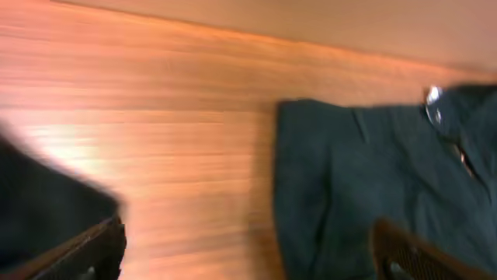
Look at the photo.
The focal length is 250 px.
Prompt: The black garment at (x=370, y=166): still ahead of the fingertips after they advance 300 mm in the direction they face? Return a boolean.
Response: False

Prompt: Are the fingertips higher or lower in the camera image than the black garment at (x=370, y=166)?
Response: Lower

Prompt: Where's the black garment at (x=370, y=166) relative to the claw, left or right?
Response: Right

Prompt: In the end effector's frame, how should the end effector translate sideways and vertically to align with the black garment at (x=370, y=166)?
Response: Right: 144 mm, down: 86 mm

